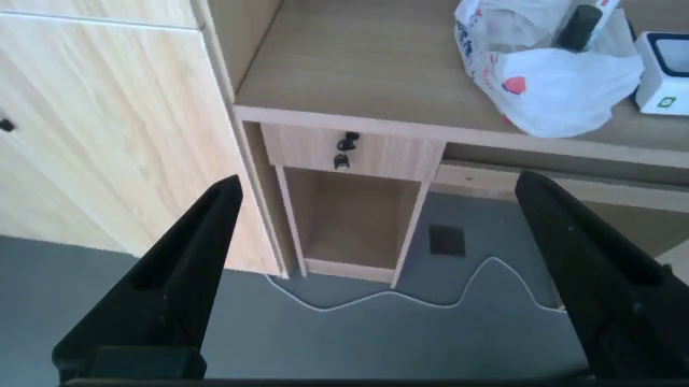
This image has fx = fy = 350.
distance camera the open cubby at pixel [356, 220]
(in millimetres)
Answer:
1061 mm
distance camera pixel [333, 310]
(in millimetres)
Answer:
1046 mm
distance camera pixel [334, 323]
(in millimetres)
Answer:
1025 mm
distance camera the bag at pixel [549, 75]
(in millimetres)
Answer:
422 mm
distance camera pixel [47, 116]
(in millimetres)
Answer:
585 mm
distance camera pixel [636, 81]
(in millimetres)
Answer:
470 mm
How far does the camera sit from pixel [668, 123]? (in millimetres)
Answer:
513 mm
